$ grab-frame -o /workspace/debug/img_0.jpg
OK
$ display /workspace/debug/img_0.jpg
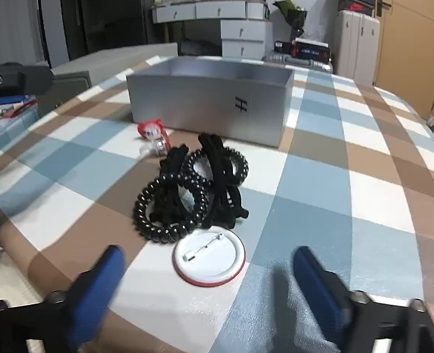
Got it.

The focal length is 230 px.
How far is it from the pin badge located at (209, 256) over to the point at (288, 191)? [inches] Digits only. 3.3
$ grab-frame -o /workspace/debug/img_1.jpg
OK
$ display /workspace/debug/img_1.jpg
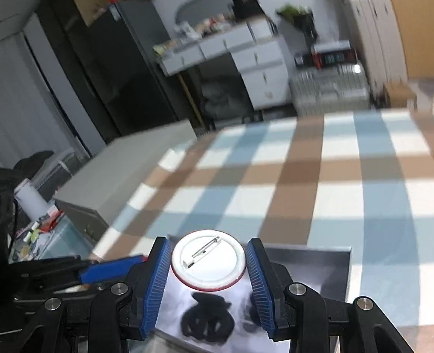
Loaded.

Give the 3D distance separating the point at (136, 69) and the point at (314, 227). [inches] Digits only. 79.0
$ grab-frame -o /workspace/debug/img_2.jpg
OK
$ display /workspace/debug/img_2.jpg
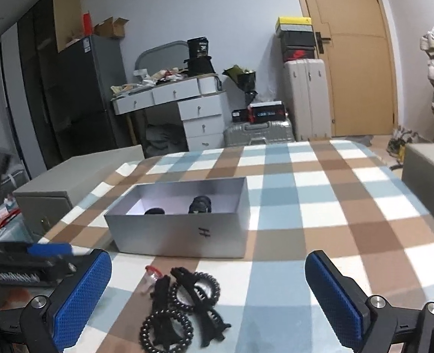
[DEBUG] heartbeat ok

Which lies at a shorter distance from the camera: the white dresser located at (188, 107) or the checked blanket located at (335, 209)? checked blanket
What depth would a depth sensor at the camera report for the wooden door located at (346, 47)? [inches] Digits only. 66.8
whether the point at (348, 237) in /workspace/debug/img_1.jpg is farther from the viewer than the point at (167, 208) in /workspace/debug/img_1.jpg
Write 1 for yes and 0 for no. 0
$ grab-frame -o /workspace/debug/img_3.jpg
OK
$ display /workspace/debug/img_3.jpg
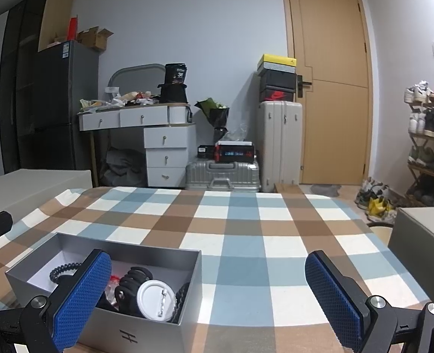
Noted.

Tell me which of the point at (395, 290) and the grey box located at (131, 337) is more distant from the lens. point at (395, 290)
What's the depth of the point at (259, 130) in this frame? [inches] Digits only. 69.8
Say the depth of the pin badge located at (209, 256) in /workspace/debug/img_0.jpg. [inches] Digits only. 5.2
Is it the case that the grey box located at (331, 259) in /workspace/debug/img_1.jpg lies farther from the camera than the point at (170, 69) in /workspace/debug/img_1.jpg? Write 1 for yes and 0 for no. 0
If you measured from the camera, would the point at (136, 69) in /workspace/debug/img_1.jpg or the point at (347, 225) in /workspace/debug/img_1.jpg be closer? point at (347, 225) in /workspace/debug/img_1.jpg
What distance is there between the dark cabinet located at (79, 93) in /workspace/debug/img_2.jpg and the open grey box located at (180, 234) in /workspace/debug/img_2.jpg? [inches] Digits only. 87.2
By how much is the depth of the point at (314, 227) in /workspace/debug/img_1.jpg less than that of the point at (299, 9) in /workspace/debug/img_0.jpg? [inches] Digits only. 44.6
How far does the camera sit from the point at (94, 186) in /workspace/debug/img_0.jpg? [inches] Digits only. 7.2
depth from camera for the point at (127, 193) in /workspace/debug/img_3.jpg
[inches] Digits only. 22.6
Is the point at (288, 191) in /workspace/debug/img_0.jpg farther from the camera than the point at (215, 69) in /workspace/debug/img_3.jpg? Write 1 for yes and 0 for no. 0
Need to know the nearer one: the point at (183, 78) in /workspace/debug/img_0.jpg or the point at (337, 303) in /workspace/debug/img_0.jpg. point at (337, 303) in /workspace/debug/img_0.jpg
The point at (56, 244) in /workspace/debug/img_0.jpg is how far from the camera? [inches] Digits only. 5.2
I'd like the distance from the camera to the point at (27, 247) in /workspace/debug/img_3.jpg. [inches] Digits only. 11.1
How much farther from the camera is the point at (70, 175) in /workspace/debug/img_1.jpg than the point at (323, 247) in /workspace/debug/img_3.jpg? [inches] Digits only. 46.6
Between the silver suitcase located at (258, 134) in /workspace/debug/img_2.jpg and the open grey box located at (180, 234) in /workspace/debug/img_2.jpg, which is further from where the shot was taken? silver suitcase
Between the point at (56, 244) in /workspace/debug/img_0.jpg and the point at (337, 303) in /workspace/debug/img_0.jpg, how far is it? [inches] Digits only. 6.7
